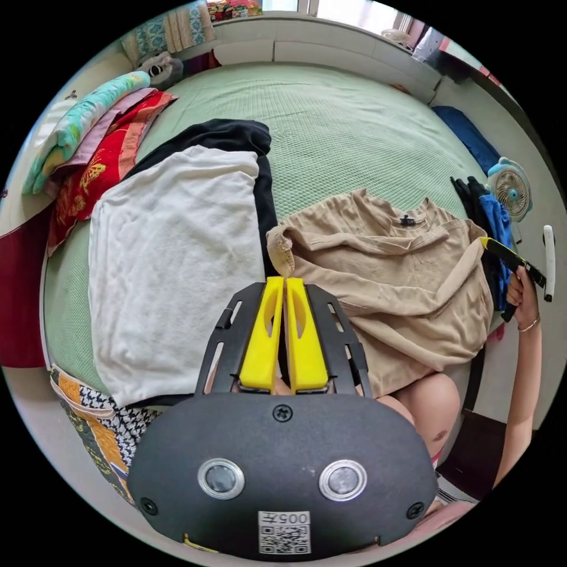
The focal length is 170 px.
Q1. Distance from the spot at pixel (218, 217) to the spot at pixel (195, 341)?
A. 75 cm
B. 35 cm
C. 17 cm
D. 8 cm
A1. C

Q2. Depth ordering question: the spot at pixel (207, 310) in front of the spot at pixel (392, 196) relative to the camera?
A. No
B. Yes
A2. B

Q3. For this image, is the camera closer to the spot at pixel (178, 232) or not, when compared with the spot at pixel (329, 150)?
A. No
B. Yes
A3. B

